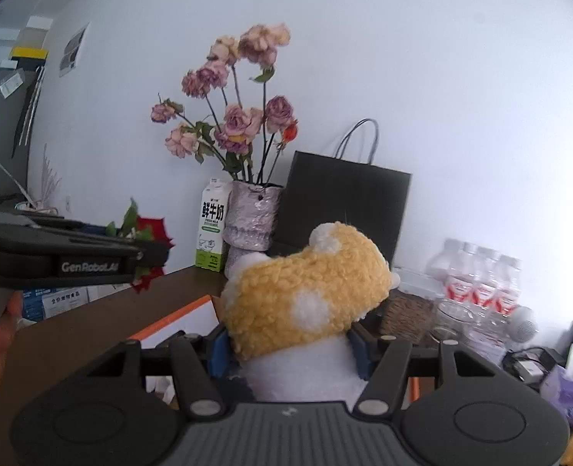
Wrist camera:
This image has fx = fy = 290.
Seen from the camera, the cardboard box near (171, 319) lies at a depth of 35 centimeters.
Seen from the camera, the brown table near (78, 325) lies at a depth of 38 centimeters.
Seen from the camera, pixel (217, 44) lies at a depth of 49 centimeters.
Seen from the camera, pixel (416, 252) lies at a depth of 60 centimeters.
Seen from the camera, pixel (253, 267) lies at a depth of 12 centimeters.
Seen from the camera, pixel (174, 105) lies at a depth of 62 centimeters.
